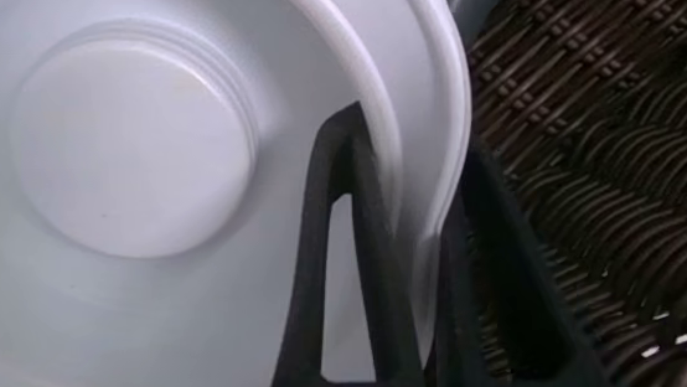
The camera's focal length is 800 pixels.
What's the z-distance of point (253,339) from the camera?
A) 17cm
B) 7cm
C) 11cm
A) 17cm

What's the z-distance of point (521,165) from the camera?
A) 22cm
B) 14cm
A) 22cm

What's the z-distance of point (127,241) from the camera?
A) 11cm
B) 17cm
B) 17cm

